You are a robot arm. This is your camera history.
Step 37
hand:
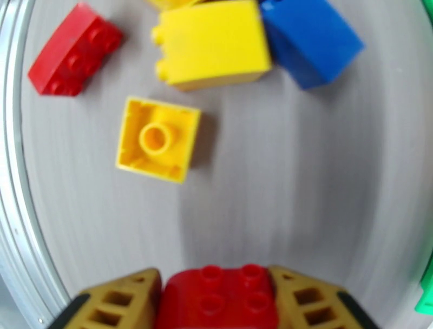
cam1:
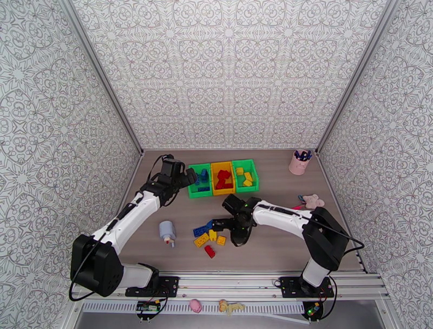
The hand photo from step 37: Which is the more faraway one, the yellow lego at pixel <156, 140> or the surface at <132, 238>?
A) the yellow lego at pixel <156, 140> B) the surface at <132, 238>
B
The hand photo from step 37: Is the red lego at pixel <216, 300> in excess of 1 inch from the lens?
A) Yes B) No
A
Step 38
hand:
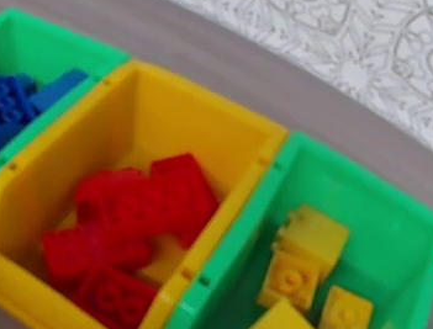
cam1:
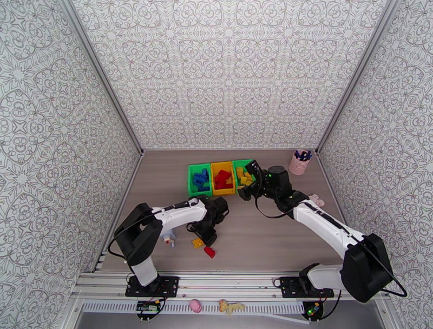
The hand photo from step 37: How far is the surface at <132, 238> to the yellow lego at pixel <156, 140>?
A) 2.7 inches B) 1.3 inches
A
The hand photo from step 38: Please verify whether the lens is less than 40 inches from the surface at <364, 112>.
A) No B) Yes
B
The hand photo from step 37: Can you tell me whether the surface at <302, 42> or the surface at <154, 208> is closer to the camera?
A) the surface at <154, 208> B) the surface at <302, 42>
B
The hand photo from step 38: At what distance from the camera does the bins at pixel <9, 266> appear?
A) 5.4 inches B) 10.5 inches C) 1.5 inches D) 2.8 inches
B
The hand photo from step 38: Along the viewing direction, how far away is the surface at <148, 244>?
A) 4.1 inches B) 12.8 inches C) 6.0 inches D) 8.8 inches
B
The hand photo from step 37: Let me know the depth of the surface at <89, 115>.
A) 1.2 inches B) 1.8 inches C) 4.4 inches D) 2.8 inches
C
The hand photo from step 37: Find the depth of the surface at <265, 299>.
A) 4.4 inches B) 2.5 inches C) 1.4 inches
B
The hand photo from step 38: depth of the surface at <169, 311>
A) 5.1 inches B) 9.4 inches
B
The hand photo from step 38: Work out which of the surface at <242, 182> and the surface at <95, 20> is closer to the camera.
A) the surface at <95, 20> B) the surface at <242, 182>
B
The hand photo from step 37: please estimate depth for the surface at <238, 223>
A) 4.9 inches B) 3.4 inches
A
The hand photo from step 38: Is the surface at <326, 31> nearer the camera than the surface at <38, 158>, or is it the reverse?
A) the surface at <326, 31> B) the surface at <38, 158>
B
